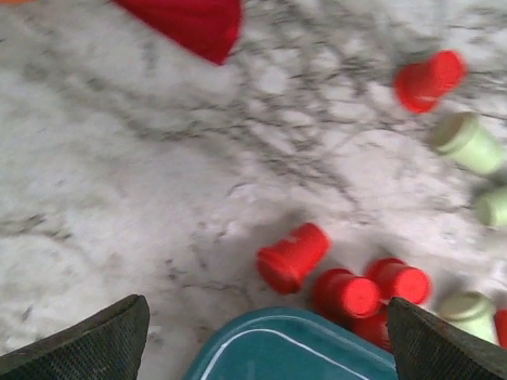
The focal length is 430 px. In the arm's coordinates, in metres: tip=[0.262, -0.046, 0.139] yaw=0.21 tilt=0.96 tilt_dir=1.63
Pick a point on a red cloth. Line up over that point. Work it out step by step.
Red cloth: at (199, 20)
Spot straight below the gripper: (220, 295)
Gap right in the picture: about -0.016 m
Gap up in the picture: about 0.180 m
Picture right, in the arm's axes = (cos(yaw), sin(yaw)) = (cos(0.21), sin(0.21)) = (0.978, 0.208)
Picture up, in the arm's axes = (-sin(yaw), cos(yaw)) = (-0.208, 0.978)
Move = gap right * picture right + gap up * picture up = -0.016 * (0.978, 0.208) + 0.180 * (-0.208, 0.978) = (-0.053, 0.173) m
Target = tip + move = (0.262, -0.046) + (-0.053, 0.173) = (0.209, 0.127) m
Distance to move = sqrt((-0.053)^2 + 0.173^2) = 0.181 m
Lined up before the move (within 0.02 m)? 0.181 >= 0.02, so no
